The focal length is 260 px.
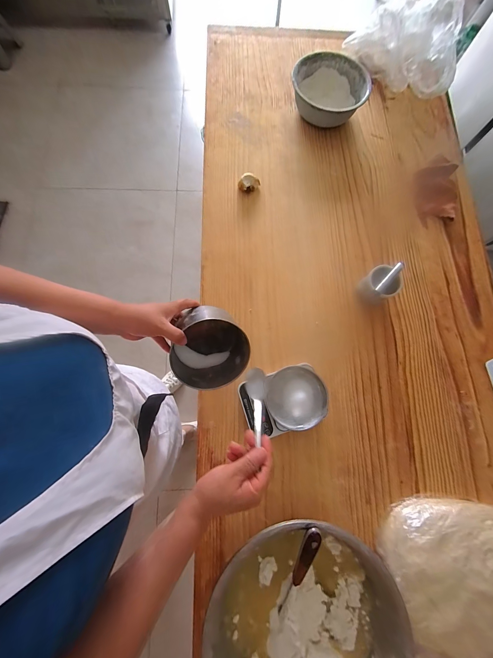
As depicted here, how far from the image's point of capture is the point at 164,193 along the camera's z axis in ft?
5.142

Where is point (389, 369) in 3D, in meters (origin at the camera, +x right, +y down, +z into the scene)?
(0.336, 0.094, 0.600)

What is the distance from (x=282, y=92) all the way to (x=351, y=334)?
750mm

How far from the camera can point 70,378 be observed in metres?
0.232

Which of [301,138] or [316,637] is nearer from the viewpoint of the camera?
[316,637]

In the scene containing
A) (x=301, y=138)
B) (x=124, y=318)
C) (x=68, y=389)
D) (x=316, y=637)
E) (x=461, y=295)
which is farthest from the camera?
(x=301, y=138)

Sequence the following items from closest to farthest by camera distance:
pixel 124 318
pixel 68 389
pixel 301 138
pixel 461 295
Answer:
pixel 68 389, pixel 124 318, pixel 461 295, pixel 301 138

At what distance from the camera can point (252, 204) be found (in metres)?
0.670

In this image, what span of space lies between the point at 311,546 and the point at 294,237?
2.106 ft

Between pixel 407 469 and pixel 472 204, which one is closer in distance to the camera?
pixel 407 469

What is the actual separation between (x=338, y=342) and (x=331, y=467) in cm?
28.0

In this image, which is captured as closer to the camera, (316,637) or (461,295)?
(316,637)

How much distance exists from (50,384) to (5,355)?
0.128ft

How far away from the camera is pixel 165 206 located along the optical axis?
154.8cm

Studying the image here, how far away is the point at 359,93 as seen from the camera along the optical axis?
0.702 metres

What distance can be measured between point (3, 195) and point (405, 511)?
231.7 centimetres

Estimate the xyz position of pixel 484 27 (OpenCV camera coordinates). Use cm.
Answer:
(106.6, -135.0, 114.5)

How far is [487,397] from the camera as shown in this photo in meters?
0.592

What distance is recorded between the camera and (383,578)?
437 millimetres

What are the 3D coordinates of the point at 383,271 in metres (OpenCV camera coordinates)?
(0.304, -0.126, 0.566)

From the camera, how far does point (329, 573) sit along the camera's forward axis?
0.490 metres

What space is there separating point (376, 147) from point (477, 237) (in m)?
0.367

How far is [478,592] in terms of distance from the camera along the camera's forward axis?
45.7cm
